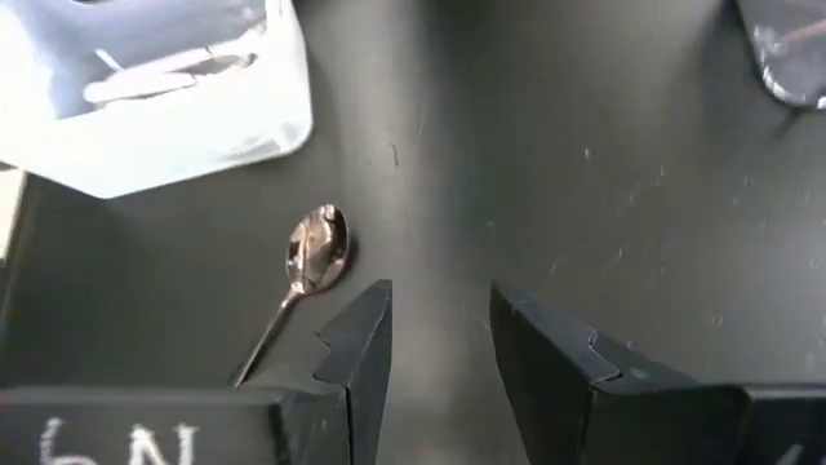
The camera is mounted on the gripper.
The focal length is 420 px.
Estimate the camera's range to the spoon.
roughly 9.5 inches

The spoon is to the right of the end effector, true? Answer yes or no.
no

